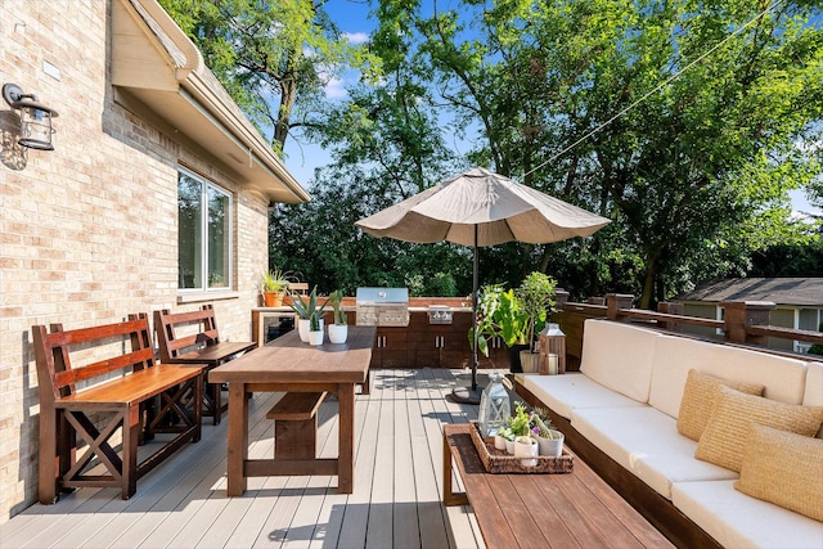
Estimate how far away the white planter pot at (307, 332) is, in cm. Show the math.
Opposite edges: (297, 331), (324, 331)
Physical size: about 19.6 cm
Size in pixels = 324 - 297 = 27 px
Focal length: about 460 px
Distance = focal length * physical size / size in pixels = 460 * 19.6 / 27 = 333.9 cm
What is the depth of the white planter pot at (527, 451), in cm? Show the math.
Opposite edges: (526, 435), (526, 467)
Physical size: about 12.5 cm
Size in pixels = 467 - 435 = 32 px
Distance = focal length * physical size / size in pixels = 460 * 12.5 / 32 = 179.7 cm
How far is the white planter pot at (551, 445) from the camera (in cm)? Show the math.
Opposite edges: (535, 438), (564, 438)
Physical size: about 11.5 cm
Size in pixels = 564 - 535 = 29 px
Distance = focal length * physical size / size in pixels = 460 * 11.5 / 29 = 182.4 cm
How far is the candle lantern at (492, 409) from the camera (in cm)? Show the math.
Opposite edges: (498, 373), (492, 437)
Physical size: about 30.0 cm
Size in pixels = sqrt((498 - 492)^2 + (437 - 373)^2) = 64 px
Distance = focal length * physical size / size in pixels = 460 * 30.0 / 64 = 215.6 cm
